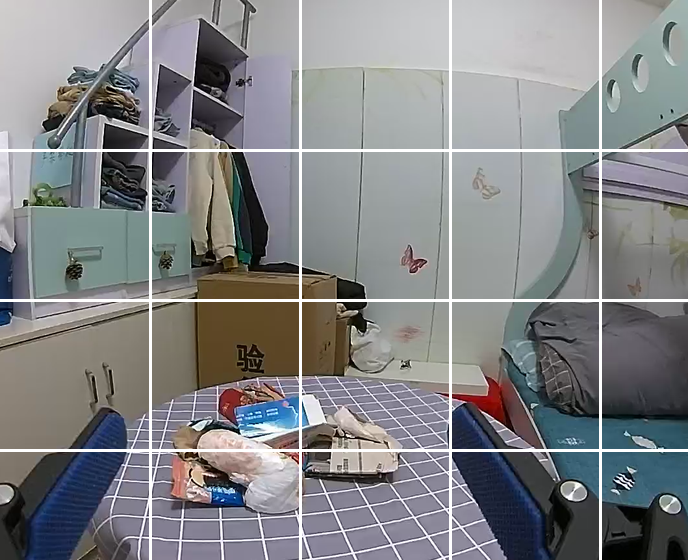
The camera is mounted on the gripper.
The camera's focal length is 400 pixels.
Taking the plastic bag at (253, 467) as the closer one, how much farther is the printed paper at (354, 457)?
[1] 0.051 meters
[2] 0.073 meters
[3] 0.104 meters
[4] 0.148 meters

2

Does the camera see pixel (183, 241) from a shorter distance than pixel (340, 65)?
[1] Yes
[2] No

1

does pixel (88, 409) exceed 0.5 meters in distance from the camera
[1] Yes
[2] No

1

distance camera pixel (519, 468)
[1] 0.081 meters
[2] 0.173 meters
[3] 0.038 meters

1

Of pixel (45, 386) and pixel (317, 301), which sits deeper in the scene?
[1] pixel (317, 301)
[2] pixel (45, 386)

1

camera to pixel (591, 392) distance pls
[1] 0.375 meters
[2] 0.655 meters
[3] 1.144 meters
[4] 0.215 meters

3

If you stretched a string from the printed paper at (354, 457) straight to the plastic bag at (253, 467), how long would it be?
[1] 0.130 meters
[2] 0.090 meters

1

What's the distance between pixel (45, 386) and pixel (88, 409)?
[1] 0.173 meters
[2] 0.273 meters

1

